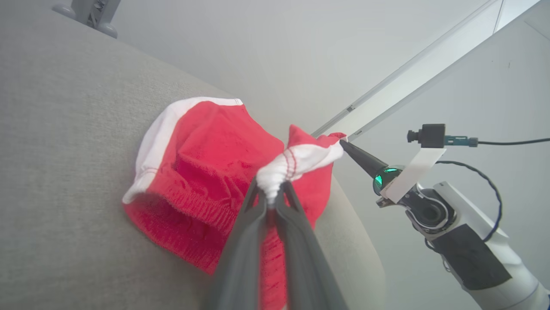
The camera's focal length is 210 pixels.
| distance from camera to the point at (509, 124) (m) | 0.727 |
| the point at (45, 114) range from camera (m) | 0.145 |
| the point at (52, 203) or the point at (202, 17) nearer camera | point at (52, 203) |
| the point at (417, 256) depth (m) | 0.856 |
